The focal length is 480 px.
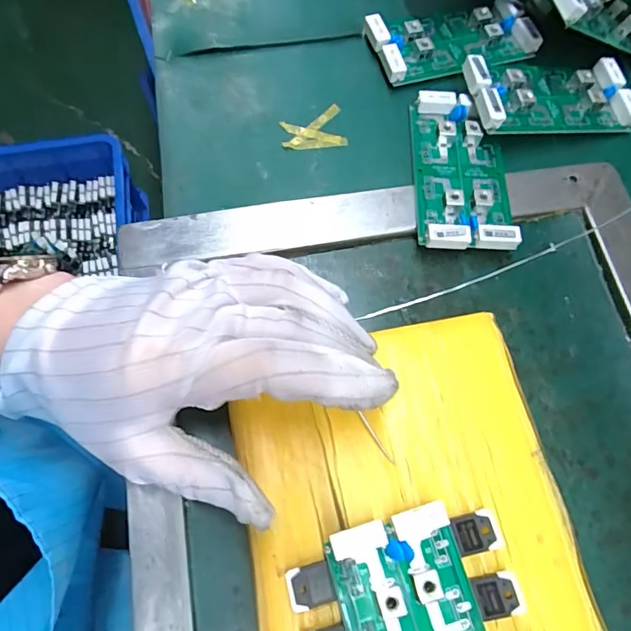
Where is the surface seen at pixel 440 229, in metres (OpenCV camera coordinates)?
(0.066, -0.046, 0.252)

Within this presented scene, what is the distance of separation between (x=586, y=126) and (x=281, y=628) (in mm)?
322

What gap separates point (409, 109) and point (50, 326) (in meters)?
0.24

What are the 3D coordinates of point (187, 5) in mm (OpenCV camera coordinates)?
(-89, -215, 329)

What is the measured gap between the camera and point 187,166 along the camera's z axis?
11.21 inches

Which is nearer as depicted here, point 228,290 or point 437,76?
point 228,290

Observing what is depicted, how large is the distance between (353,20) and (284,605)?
0.35 metres

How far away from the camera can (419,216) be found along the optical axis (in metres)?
0.27

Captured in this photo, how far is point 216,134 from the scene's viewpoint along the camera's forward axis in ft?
0.96

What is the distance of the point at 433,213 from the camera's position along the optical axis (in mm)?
264

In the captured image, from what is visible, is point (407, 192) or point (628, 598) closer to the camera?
point (628, 598)

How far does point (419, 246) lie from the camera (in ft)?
0.89

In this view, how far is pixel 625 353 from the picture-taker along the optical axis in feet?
0.83

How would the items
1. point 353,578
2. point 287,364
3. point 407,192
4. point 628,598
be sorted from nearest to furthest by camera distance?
point 287,364
point 353,578
point 628,598
point 407,192

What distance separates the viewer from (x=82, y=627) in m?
0.23

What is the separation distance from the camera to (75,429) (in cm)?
19.0

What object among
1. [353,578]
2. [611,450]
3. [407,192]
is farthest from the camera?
[407,192]

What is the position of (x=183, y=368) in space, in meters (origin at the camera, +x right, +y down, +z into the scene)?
(-0.048, 0.019, 0.173)

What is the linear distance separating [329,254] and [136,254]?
106 millimetres

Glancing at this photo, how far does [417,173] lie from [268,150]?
9.1 cm

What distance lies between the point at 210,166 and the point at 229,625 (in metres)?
0.24

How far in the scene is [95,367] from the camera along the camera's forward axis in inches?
7.11
